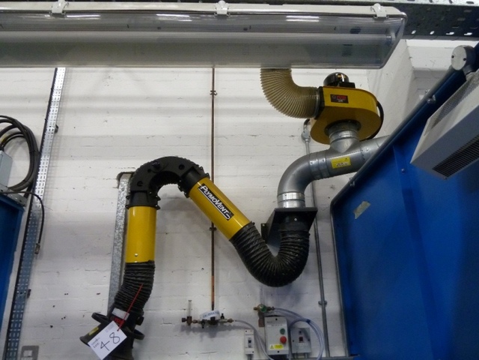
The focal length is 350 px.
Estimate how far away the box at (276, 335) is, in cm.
199.5
